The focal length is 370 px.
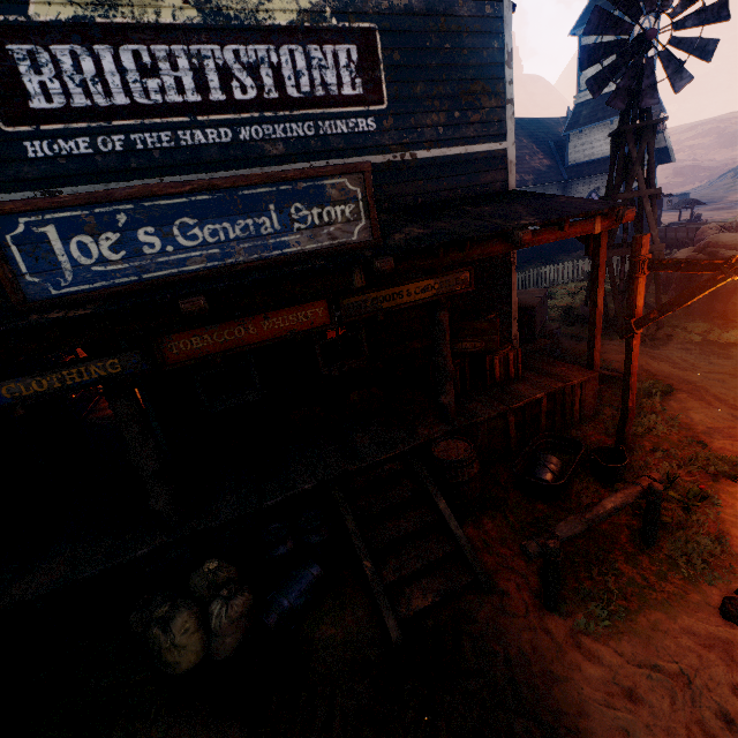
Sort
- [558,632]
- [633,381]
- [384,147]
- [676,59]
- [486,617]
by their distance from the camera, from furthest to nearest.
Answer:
[676,59]
[384,147]
[633,381]
[486,617]
[558,632]

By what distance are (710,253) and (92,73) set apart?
50.2 ft

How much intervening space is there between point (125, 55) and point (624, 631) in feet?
27.9

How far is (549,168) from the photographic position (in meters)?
26.1

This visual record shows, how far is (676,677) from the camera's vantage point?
322cm

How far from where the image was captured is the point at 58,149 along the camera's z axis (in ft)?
14.8

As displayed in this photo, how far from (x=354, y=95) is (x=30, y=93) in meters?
4.07

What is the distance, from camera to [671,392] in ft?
24.1

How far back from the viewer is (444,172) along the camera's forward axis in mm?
6523

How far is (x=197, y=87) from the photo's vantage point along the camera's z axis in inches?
192

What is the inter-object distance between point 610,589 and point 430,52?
7878 mm

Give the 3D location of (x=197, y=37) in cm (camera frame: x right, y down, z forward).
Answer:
(-220, -426, 474)

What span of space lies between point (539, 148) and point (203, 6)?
29.7 m

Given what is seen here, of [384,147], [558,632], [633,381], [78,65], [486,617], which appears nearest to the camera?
[558,632]

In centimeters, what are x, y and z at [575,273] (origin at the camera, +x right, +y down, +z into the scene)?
(1013, -466, 1806)

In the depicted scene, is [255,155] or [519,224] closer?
[519,224]

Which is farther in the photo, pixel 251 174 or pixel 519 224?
pixel 519 224

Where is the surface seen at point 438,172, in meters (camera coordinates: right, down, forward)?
(1.23, -3.45, 6.48)

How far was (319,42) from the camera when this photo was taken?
17.3 ft

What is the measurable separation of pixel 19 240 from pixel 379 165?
486cm

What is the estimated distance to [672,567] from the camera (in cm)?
410

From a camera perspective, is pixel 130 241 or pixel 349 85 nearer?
pixel 130 241

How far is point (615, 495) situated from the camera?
404 cm
